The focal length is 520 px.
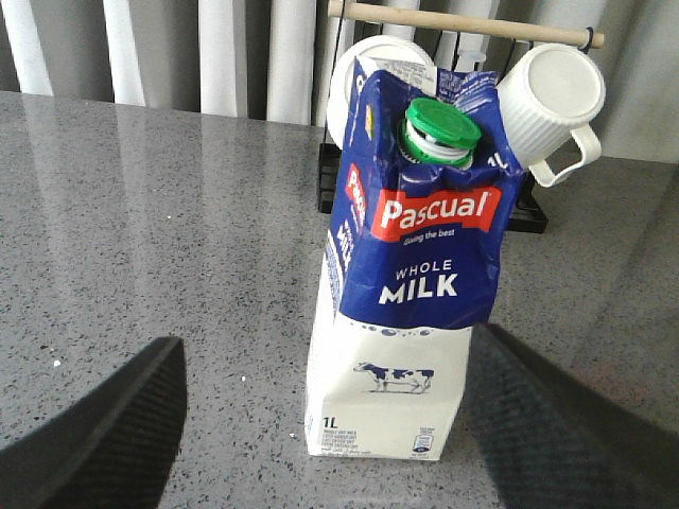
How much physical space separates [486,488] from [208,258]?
10.24 inches

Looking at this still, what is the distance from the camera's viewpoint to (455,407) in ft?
0.878

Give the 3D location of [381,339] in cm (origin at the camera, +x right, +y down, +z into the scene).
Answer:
(1.8, 4.7, 22.8)

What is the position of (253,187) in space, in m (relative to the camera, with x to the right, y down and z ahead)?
(-0.087, -0.046, 0.527)

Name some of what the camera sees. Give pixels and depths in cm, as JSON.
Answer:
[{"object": "milk", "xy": [408, 264], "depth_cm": 20.8}]

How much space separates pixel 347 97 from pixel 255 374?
220 mm

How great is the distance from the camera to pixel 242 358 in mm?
341

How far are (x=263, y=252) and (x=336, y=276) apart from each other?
197 mm

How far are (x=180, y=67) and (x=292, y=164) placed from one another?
0.217 m

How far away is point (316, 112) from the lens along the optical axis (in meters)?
0.672

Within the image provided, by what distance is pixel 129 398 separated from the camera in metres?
0.085

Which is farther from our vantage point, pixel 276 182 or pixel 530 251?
pixel 276 182

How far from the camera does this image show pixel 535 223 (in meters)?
0.507

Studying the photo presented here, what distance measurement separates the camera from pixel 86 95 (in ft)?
2.212

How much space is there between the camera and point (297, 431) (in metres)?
0.302

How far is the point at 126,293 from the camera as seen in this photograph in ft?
1.248

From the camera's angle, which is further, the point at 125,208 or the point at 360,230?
the point at 125,208

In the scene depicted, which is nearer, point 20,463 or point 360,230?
point 20,463
